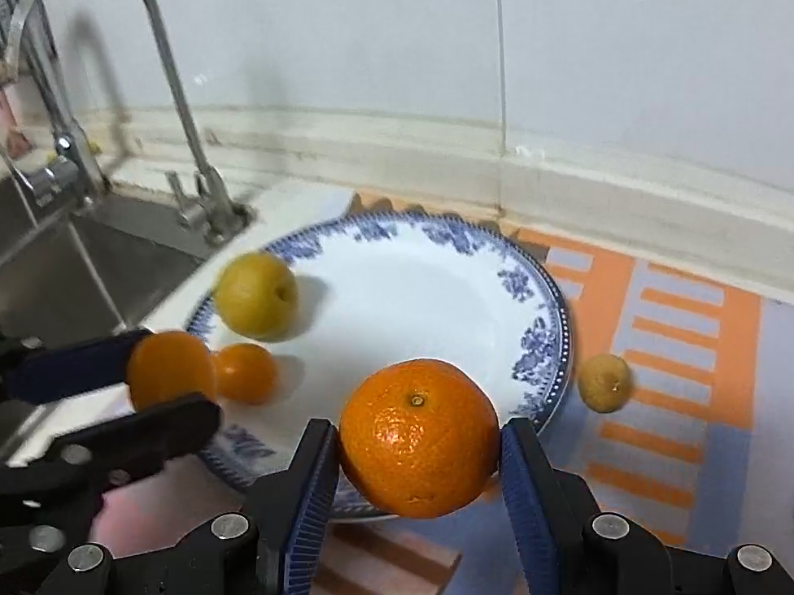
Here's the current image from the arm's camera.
Prompt: In a horizontally flipped copy of this image, which side of the yellow fruit at 255,300 would the small orange fruit at 417,428 be on, right or left?
Response: Left.

Prompt: If the camera image is displayed rotated a half-turn, which side, right or left, would the yellow fruit at 255,300 be on relative to the small orange fruit at 417,428?
Response: Right.

Prompt: If they were matching objects, which would take up more pixels in this wrist-camera shot, the yellow fruit at 255,300 or the small orange fruit at 417,428?
Response: The small orange fruit.

